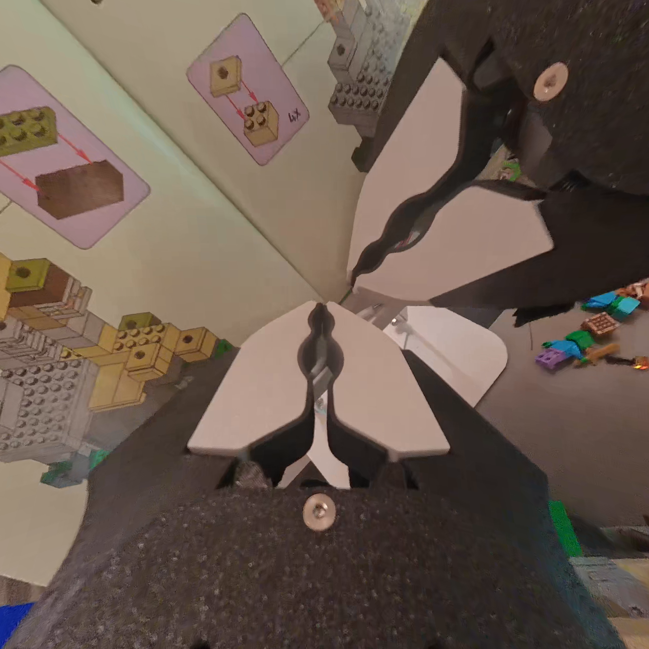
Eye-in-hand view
Point <545, 368> is farther from the camera than point <387, 155> by 15.2 centimeters.
As the crow flies, point <574, 325> to point <170, 331> is 32.9 centimeters.
Point <385, 434> has a depth from the camera of 6.7 centimeters.
The range from the camera to point <574, 325> is 25.4 centimeters.
Straight-line distance, point <354, 97> to point <387, 155>: 3.4 centimeters.
The distance between the lens and point <97, 83> is 8.7 centimeters.
